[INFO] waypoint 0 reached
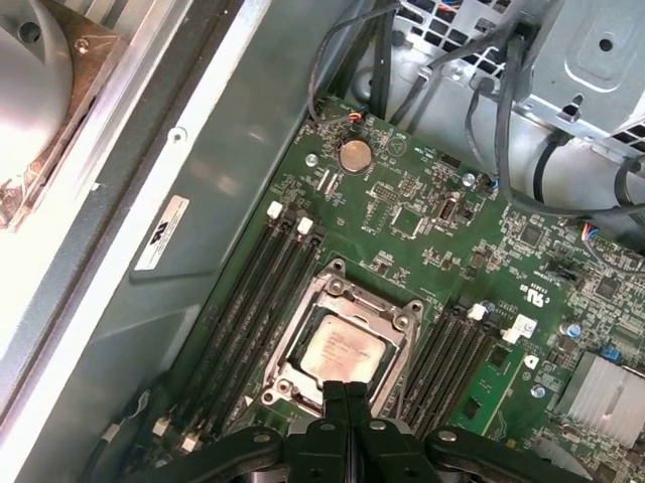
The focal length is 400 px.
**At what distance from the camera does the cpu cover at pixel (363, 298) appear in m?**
around 0.247m

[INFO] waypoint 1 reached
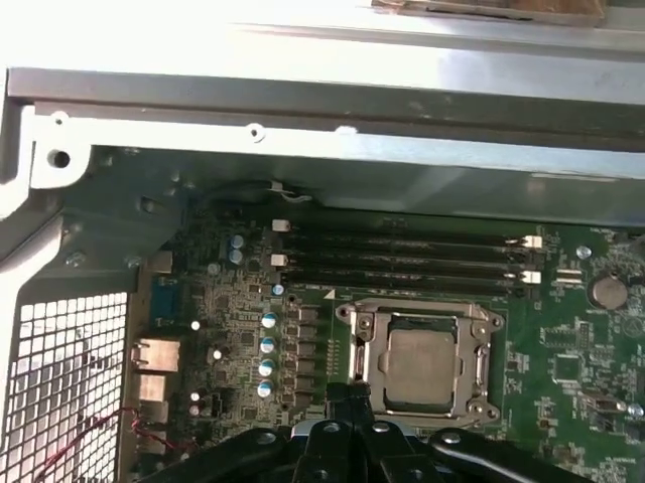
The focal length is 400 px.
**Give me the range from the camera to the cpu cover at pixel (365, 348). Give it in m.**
around 0.238m

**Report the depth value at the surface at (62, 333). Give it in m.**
around 0.159m

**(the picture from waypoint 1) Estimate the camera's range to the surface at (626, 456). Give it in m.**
around 0.240m

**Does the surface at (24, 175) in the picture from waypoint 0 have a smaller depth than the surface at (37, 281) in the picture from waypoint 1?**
no

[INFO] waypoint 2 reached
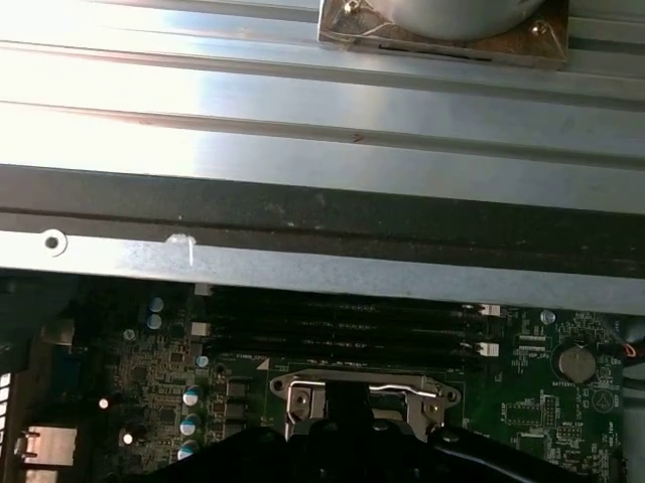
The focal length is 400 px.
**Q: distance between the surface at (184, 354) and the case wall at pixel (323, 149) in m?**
around 0.146m

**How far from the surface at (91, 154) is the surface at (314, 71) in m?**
around 0.150m

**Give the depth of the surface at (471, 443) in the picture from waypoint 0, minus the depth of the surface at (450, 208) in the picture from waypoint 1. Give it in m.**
-0.121m

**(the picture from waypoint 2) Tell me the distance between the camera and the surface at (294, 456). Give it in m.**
around 0.099m

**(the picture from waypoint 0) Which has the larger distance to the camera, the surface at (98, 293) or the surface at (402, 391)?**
the surface at (402, 391)

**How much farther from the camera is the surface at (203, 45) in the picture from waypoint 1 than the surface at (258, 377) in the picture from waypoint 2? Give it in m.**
0.064m

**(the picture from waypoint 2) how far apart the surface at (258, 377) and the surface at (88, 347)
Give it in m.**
around 0.093m

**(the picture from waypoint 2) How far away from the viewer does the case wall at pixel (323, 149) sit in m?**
around 0.254m

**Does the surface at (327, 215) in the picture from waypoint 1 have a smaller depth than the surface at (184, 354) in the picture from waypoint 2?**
no

